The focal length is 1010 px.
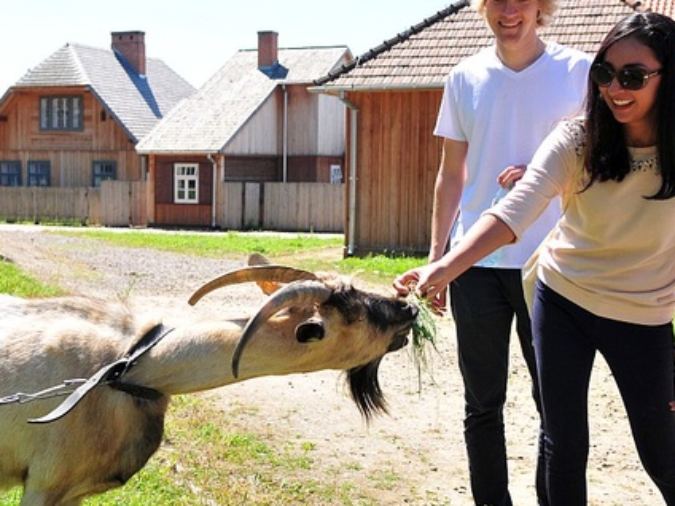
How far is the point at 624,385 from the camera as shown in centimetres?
383

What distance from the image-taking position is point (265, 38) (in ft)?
122

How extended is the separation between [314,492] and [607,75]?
116 inches

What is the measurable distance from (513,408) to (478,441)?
320cm

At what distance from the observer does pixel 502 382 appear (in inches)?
175

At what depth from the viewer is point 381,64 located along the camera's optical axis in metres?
19.4

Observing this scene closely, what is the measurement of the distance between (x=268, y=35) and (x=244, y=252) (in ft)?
60.0

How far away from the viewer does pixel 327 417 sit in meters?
7.23

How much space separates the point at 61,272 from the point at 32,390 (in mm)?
10887

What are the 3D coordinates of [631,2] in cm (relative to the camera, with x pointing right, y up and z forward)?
(534, 457, 1872)

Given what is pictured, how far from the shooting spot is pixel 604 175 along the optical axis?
366cm

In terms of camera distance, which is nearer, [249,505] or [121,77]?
[249,505]

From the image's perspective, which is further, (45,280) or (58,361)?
(45,280)

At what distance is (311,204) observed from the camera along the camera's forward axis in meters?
31.8

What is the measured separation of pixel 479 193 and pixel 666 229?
37.4 inches

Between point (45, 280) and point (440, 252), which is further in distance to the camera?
point (45, 280)

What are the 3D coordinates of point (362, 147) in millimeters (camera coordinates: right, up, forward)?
(472, 2045, 19542)

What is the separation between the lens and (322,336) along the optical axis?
353cm

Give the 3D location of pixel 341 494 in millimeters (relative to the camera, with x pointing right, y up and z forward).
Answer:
(22, -1328, 5508)

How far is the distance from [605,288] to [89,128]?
35.9 metres

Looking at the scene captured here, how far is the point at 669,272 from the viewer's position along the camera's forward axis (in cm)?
378

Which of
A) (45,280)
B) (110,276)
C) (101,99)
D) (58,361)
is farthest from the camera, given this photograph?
(101,99)

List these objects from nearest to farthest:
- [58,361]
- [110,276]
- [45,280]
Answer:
1. [58,361]
2. [45,280]
3. [110,276]
